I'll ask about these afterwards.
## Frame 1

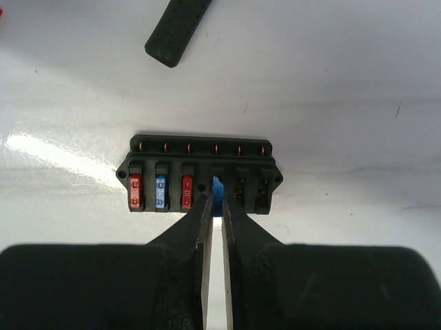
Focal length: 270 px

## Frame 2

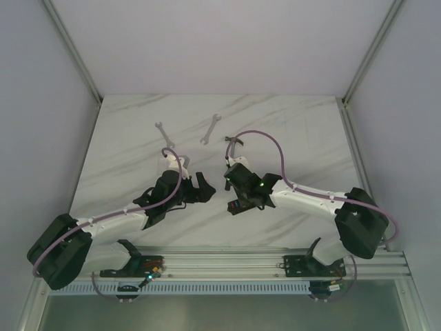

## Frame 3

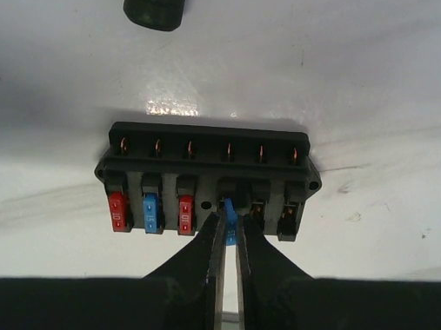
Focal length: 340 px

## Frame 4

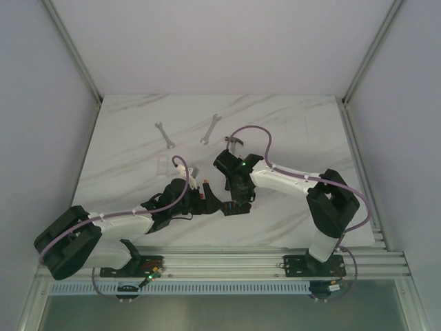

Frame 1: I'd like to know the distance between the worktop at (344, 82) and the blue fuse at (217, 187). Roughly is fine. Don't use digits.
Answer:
eleven centimetres
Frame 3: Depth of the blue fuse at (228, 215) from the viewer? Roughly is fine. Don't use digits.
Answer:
fourteen centimetres
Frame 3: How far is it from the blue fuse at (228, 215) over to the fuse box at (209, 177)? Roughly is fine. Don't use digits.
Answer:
two centimetres
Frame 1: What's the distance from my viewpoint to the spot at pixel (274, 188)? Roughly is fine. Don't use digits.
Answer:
nineteen centimetres
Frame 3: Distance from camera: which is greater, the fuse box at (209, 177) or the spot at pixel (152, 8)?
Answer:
the fuse box at (209, 177)
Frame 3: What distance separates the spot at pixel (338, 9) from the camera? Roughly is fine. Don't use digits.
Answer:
thirteen centimetres
